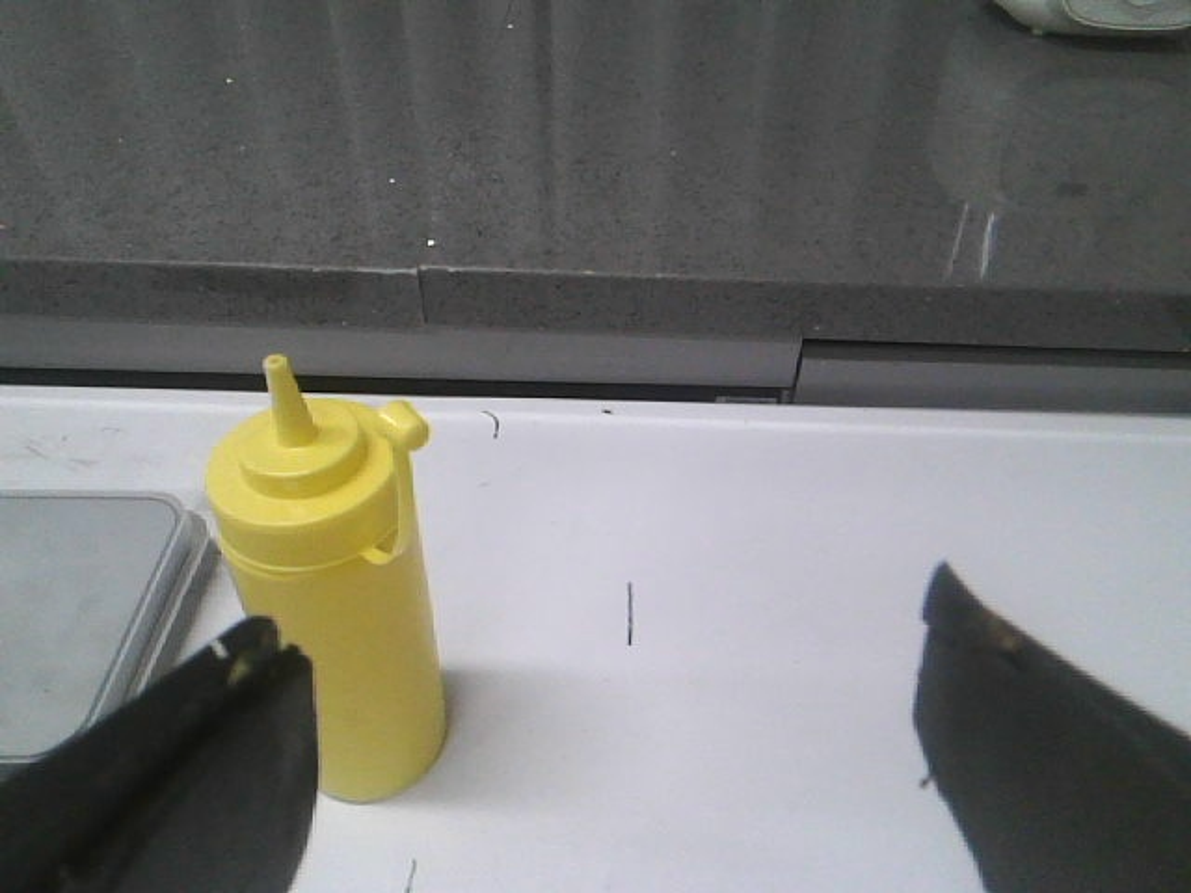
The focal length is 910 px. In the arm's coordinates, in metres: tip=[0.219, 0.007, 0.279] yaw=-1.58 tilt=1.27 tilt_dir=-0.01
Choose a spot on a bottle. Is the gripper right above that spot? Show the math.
Bottle: at (347, 579)
Going straight down, the gripper lands: below the picture
Error right in the picture ≈ -0.080 m
Error up in the picture ≈ 0.123 m
Picture right, in the arm's axes = (cos(yaw), sin(yaw)) = (cos(-1.58), sin(-1.58)) = (-0.009, -1.000)
Picture up, in the arm's axes = (-sin(yaw), cos(yaw)) = (1.000, -0.009)
Move = error right * picture right + error up * picture up = -0.080 * (-0.009, -1.000) + 0.123 * (1.000, -0.009) = (0.124, 0.079) m
Goal = tip + move = (0.219, 0.007) + (0.124, 0.079) = (0.343, 0.086) m
Length of the move = sqrt(0.124^2 + 0.079^2) = 0.147 m
Lined up (within 0.02 m)? 0.147 >= 0.02, so no
